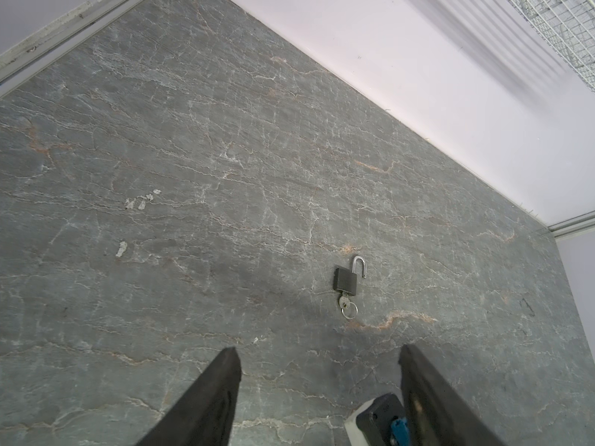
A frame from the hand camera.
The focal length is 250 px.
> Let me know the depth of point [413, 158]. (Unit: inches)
around 21.3 inches
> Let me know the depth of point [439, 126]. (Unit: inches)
around 23.4 inches
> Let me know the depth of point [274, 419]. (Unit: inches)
around 10.2 inches
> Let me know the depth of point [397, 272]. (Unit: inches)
around 15.6 inches
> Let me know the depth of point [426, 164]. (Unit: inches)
around 21.8 inches
